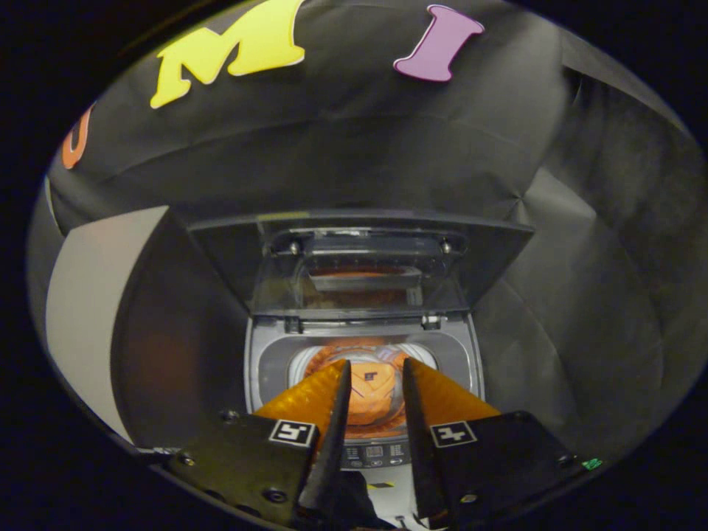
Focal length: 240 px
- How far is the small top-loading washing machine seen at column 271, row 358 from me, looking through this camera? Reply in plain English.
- Relative to the camera, the small top-loading washing machine seen at column 271, row 358 sits at a depth of 0.310 m.
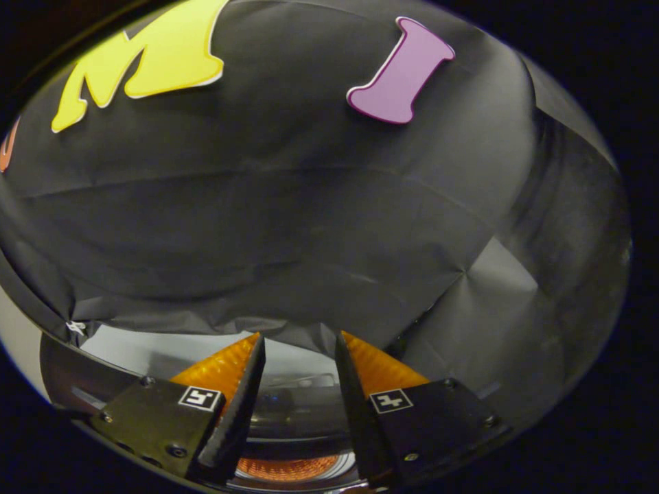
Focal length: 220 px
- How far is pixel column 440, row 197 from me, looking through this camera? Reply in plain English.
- Relative to the camera, pixel column 440, row 197 sits at a depth of 0.406 m.
